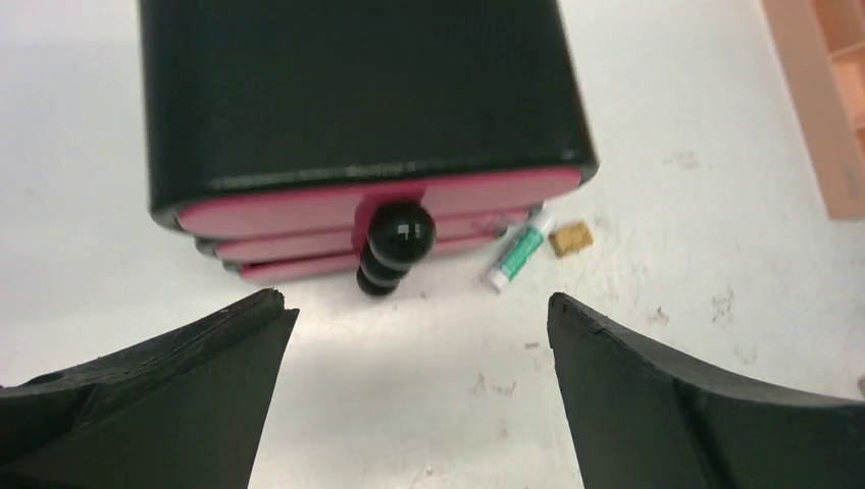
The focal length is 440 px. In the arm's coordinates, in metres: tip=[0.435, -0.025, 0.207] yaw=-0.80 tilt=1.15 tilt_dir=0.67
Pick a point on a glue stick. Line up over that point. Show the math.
Glue stick: at (526, 241)
Going straight down, the gripper lands at: (370, 335)
Gap right in the picture ≈ 0.120 m
Gap up in the picture ≈ 0.076 m
Picture right, in the arm's axes = (cos(yaw), sin(yaw)) = (cos(-0.80), sin(-0.80)) = (0.697, -0.717)
Picture up, in the arm's axes = (-sin(yaw), cos(yaw)) = (0.717, 0.697)
Move = gap right · picture right + gap up · picture up = 0.120 · (0.697, -0.717) + 0.076 · (0.717, 0.697) = (0.138, -0.033) m
Target = tip + move = (0.435, -0.025) + (0.138, -0.033) = (0.573, -0.058) m
Length of the move = √(0.138² + (-0.033)²) = 0.142 m
Lined up to begin with (within 0.02 m)? 0.142 ≥ 0.02, so no
